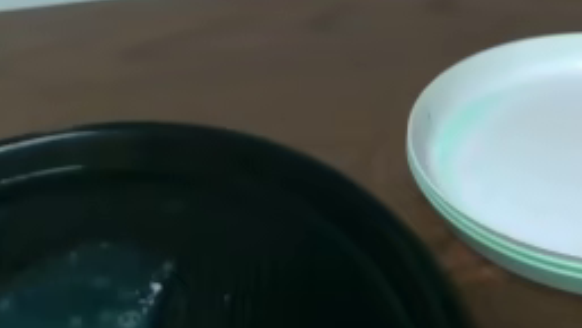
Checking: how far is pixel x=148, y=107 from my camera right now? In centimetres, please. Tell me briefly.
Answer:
The z-distance from the camera to pixel x=148, y=107 is 46.6 cm.
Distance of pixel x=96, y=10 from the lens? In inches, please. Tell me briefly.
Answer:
The z-distance from the camera to pixel x=96, y=10 is 23.4 in.
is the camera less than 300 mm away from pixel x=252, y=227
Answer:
No
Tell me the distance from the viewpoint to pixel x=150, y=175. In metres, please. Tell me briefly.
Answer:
In this image, the depth of pixel x=150, y=175 is roughly 0.395 m.
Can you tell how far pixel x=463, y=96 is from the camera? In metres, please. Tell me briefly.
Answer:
The estimated depth of pixel x=463, y=96 from the camera is 0.397 m.
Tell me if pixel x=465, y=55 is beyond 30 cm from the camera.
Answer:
Yes
